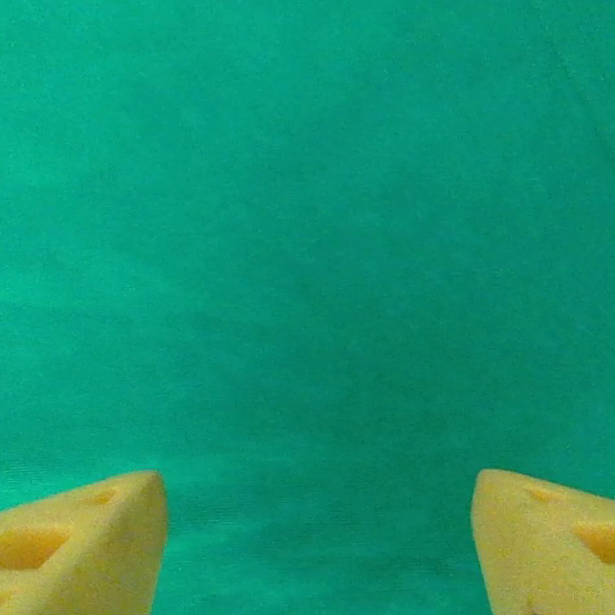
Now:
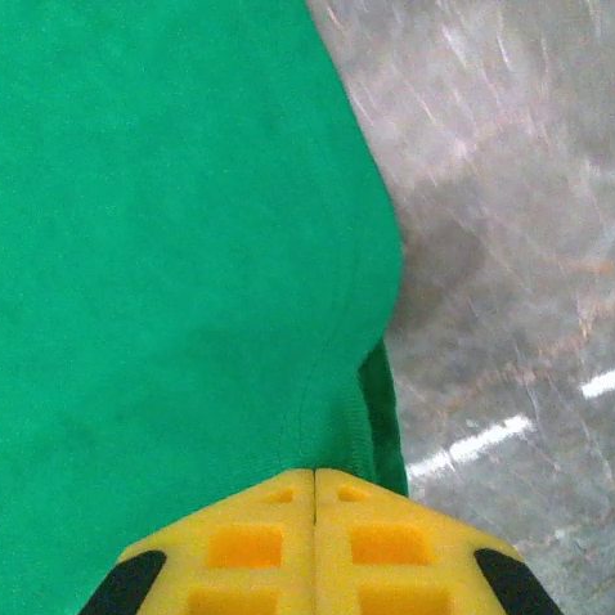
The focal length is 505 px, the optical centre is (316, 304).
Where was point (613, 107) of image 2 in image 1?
out of view
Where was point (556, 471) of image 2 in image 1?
out of view
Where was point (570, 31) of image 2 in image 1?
out of view
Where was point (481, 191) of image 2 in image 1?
out of view
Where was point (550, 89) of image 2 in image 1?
out of view
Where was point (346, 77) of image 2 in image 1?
out of view
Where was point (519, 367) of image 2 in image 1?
out of view
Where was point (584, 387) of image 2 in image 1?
out of view
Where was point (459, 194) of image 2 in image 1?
out of view
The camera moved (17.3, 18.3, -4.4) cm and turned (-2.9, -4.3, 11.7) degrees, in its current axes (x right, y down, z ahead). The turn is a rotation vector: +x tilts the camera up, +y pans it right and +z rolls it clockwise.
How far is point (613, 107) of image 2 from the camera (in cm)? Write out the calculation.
Same point in image 1: out of view, so can't triangulate
Depth by eye ≈ 13.7 cm
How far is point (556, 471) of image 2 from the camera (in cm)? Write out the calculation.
Same point in image 1: out of view, so can't triangulate
Depth by eye ≈ 15.7 cm
